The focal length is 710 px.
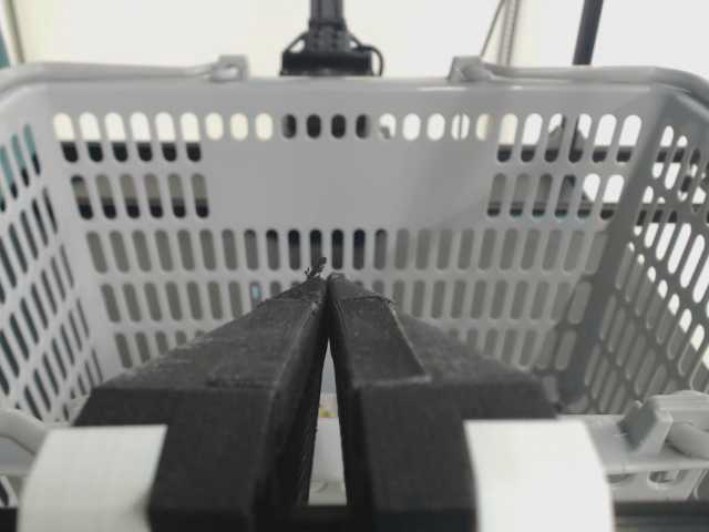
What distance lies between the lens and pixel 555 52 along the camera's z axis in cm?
112.9

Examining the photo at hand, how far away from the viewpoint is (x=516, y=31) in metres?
1.107

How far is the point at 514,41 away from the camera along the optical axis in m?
1.115

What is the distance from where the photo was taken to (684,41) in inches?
46.24

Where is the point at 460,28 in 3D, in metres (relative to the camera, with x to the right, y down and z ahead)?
(0.183, -0.359, 1.085)

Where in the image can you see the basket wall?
(332, 188)

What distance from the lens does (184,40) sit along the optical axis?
1.111 meters

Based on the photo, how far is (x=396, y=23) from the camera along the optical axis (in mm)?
1077

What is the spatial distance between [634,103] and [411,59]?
2.454 feet

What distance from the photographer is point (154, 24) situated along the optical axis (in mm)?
1102

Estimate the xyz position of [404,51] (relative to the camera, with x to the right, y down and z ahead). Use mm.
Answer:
(99, -327, 1098)

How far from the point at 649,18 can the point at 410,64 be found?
1.353ft

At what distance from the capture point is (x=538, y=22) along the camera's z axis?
110.2 centimetres
